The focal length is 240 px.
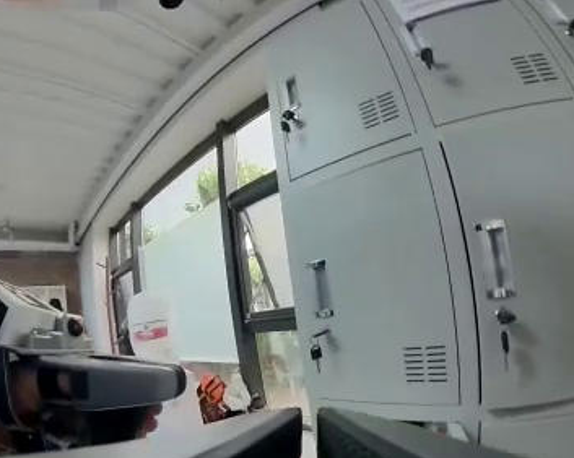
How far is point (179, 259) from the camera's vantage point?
2271 millimetres

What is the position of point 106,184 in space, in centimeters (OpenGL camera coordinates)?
(-211.5, 61.3, -265.9)

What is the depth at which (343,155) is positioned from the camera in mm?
463

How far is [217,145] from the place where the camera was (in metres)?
1.970

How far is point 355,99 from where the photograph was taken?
0.469 metres

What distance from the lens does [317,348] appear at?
0.393 metres

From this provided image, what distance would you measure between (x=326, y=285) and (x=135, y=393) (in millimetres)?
358

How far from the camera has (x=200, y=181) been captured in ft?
7.388

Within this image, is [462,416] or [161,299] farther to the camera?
[161,299]

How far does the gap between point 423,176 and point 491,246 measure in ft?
0.497

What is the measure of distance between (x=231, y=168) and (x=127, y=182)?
154.3 cm

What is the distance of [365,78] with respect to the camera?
0.464 meters

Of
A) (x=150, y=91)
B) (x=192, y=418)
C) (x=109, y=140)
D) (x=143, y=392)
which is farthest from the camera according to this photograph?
(x=109, y=140)

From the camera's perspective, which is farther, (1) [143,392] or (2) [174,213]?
(2) [174,213]

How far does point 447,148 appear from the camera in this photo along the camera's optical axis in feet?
1.152

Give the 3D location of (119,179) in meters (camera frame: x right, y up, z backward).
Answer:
(-1.918, 0.643, -2.647)

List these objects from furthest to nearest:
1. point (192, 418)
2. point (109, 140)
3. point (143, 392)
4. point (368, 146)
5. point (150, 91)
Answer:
1. point (109, 140)
2. point (150, 91)
3. point (192, 418)
4. point (368, 146)
5. point (143, 392)

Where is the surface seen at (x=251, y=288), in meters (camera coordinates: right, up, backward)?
(-0.250, -0.399, -1.644)

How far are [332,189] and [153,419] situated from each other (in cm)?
43.5

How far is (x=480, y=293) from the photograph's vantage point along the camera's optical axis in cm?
28.1

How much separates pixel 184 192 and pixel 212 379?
1.769 metres

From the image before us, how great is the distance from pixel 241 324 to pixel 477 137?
153.1 centimetres

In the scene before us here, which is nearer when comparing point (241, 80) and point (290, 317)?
point (290, 317)
